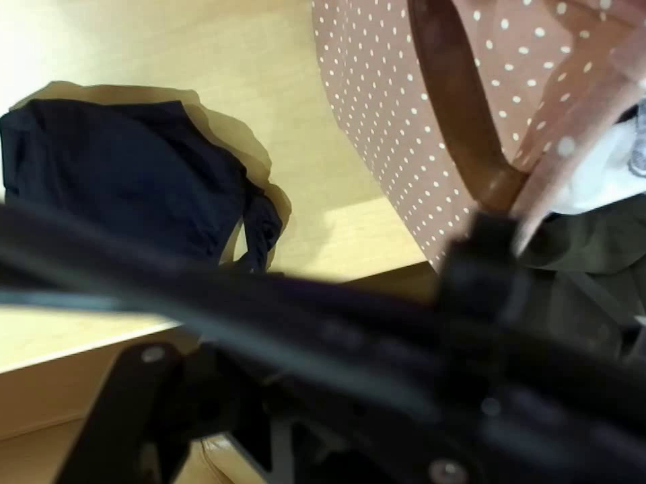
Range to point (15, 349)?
69.8 centimetres, roughly.
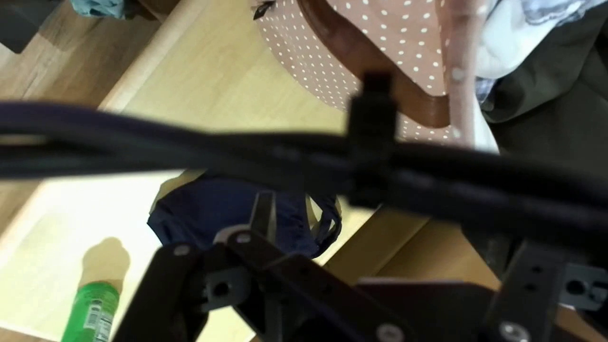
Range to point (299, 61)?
46.9 centimetres, roughly.
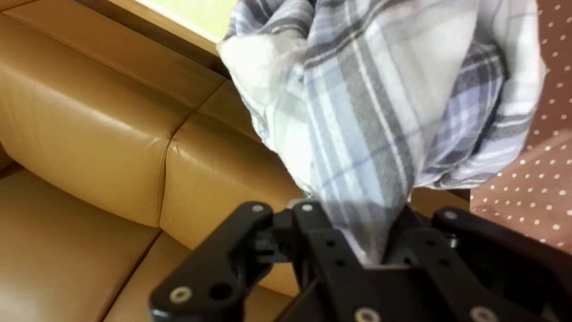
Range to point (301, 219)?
12.0 centimetres, roughly.
